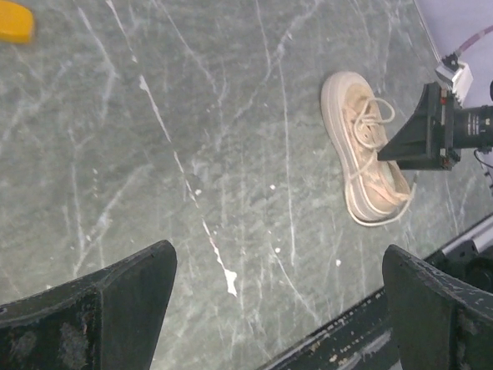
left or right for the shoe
Right.

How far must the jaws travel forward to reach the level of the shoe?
About 29.1 cm.

